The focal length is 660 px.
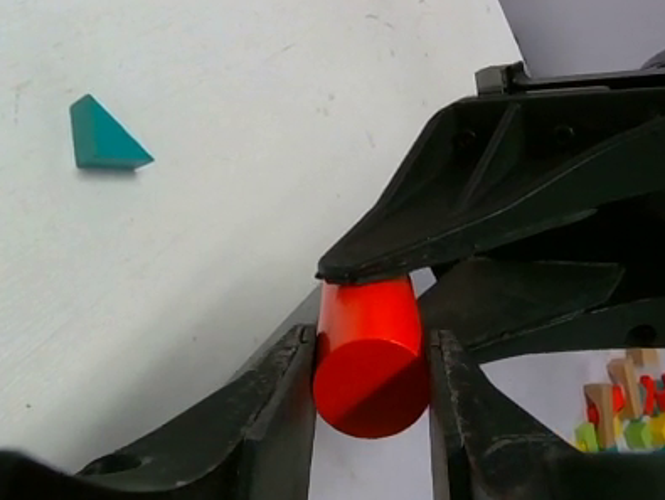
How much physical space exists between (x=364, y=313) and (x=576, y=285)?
0.08m

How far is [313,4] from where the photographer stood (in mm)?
540

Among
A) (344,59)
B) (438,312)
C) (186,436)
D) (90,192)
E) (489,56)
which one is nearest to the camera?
(186,436)

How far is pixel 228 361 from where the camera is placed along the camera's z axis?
0.44 m

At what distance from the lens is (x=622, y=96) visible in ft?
0.56

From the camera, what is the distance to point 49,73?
387mm

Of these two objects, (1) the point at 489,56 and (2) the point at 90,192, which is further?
(1) the point at 489,56

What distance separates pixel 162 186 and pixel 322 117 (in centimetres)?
15.7

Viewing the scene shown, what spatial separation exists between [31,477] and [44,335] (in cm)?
35.0

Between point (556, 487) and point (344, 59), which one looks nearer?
point (556, 487)

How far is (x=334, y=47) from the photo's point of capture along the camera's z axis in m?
0.55

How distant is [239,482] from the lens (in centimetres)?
7.9

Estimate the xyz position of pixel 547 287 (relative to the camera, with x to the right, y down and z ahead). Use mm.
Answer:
(62, 11, 186)

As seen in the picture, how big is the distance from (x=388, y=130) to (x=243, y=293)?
215 millimetres

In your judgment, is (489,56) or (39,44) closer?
(39,44)

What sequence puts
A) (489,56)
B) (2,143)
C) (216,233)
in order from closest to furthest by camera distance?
(2,143), (216,233), (489,56)

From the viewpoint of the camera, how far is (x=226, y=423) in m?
0.09

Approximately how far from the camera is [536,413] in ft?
2.23

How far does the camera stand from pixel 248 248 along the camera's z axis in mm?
463

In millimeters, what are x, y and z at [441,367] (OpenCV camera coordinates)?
(19, 21, 115)

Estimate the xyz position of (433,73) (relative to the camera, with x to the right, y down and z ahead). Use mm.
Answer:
(99, -172, 644)

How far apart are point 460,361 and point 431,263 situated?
4.5 cm

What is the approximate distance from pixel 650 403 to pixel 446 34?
515 millimetres
